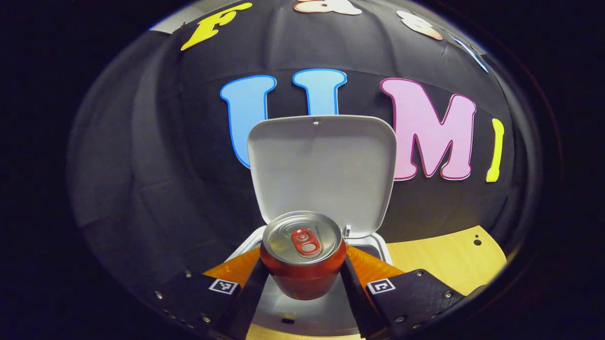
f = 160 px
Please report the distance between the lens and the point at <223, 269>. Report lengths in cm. 8.4 centimetres.
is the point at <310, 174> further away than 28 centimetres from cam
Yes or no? No.
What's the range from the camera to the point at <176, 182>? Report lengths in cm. 48.7 centimetres.
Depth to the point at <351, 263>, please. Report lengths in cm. 9.7 centimetres.
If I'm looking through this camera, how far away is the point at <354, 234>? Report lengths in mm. 225 millimetres.
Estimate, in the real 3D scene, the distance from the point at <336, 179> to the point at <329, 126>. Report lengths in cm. 7.8 centimetres.
